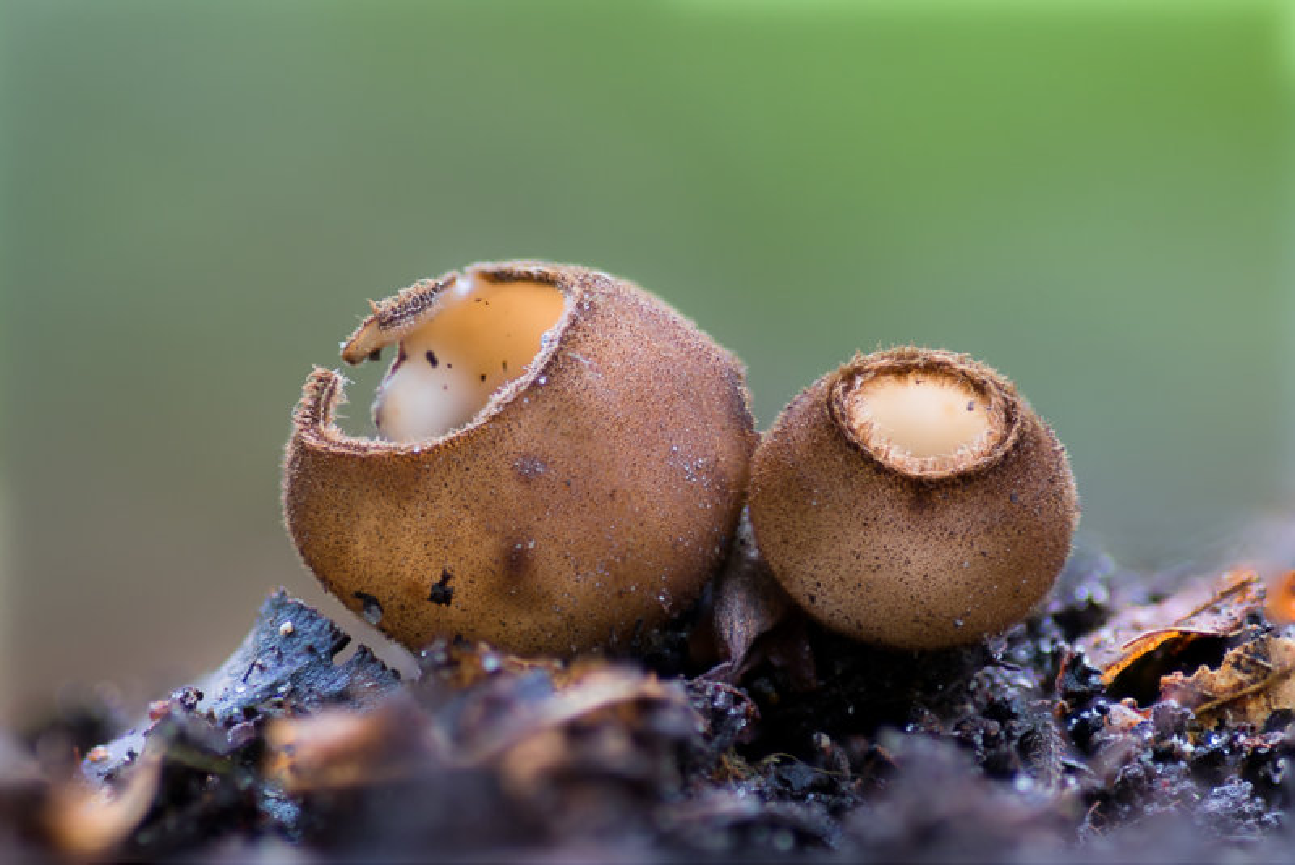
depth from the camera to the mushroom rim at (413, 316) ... 7.4 centimetres
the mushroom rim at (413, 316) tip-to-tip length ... 1.5 centimetres
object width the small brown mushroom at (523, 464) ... 1.9 centimetres
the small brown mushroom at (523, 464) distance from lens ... 6.6 centimetres
